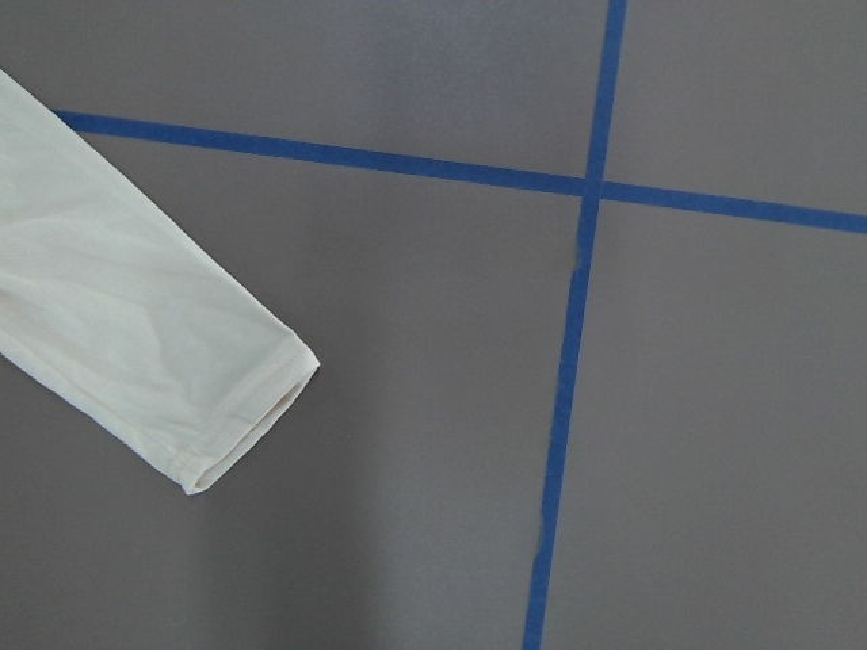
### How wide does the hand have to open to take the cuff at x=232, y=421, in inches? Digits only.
1.1

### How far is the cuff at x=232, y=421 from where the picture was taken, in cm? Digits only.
33.1

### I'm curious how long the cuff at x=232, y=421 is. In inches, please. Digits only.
3.8

